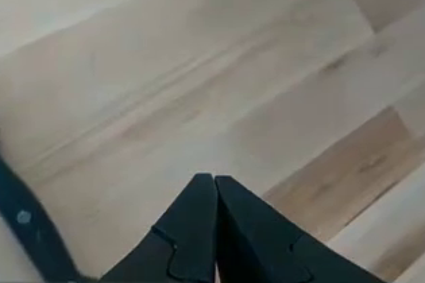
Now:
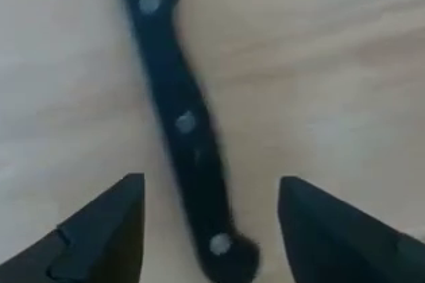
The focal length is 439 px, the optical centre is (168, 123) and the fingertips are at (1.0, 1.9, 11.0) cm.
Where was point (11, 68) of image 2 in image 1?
out of view
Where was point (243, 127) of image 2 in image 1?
[65, 206]
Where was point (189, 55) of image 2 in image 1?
[16, 172]
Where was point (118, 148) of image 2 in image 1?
out of view
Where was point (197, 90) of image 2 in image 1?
[29, 192]
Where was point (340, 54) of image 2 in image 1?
[115, 139]
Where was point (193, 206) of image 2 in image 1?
[46, 272]
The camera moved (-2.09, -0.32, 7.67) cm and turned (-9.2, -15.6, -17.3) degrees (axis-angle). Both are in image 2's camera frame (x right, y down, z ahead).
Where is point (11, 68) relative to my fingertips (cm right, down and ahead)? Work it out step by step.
In image 1: out of view, so can't triangulate
Depth ≈ 14.3 cm
Right of the camera = (x − centre x) × depth ÷ focal length = (11 − 168) × 14.3 ÷ 439 = -5.1 cm
Down from the camera = (y − centre y) × depth ÷ focal length = (68 − 123) × 14.3 ÷ 439 = -1.8 cm
Offset = (right, down, depth) − fingertips = (-5.1, -1.8, 14.3) − (1.0, 1.9, 11.0) = (-6.1, -3.7, 3.3) cm
Between the fingers? no
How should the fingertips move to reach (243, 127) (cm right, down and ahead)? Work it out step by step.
In image 1: (65, 206)
Lens distortion: small
Corrected for the turn = (65, 206) rotated by (9.2, 15.6, 17.3) degrees = (177, 119)
Parallax in x = 177 − 243 = -66 px
Pixels from centre = 177 − 168 = 9 px
Depth = (focal length × move right − pixels from centre × move ahead) ÷ parallax = (439 × (-2.09) − 9 × 7.67) ÷ (-66) = (-917.51 − 69.03) ÷ (-66) = -986.54 ÷ (-66) = 14.9 cm
Right of the camera = (x − centre x) × depth ÷ focal length = (243 − 168) × 14.9 ÷ 439 = 2.5 cm
Down from the camera = (y − centre y) × depth ÷ focal length = (127 − 123) × 14.9 ÷ 439 = 0.1 cm
Offset = (right, down, depth) − fingertips = (2.5, 0.1, 14.9) − (1.0, 1.9, 11.0) = (1.5, -1.8, 3.9) cm
Between the fingers? no
